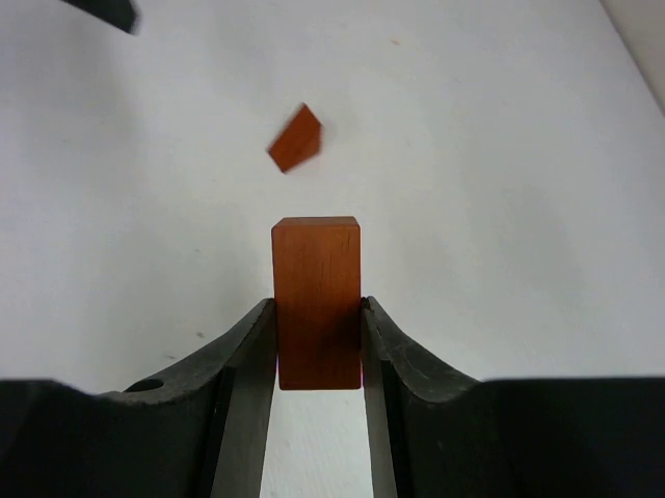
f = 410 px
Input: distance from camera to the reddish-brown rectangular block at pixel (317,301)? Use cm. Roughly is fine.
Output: Roughly 14 centimeters.
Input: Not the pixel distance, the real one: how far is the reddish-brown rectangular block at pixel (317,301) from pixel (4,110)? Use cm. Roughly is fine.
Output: Straight line: 40 centimeters.
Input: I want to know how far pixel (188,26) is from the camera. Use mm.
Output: It's roughly 411 millimeters from the lens.
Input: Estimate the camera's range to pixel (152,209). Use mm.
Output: The depth is 352 millimeters.
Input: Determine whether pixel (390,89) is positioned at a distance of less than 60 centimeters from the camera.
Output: Yep.
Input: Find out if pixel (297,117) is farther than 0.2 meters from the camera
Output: Yep.
